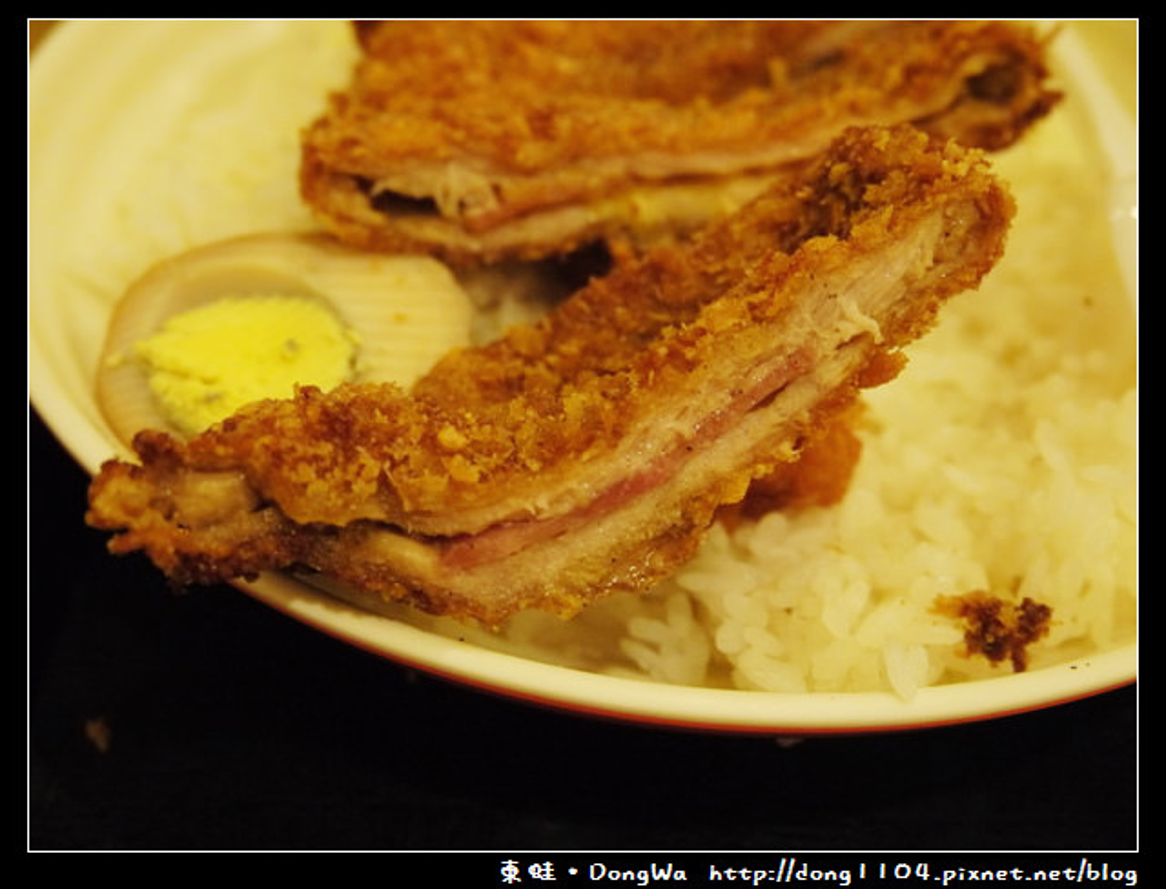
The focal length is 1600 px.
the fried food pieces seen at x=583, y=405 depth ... 19.6 centimeters.
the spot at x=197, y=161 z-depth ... 28.5 centimeters.
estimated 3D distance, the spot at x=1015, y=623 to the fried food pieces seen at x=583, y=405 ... 6.7 centimeters.
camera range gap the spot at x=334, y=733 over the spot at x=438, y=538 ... 3.8 centimeters.
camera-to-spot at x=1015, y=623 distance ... 21.4 centimeters.
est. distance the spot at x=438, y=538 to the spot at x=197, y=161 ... 12.1 centimeters.
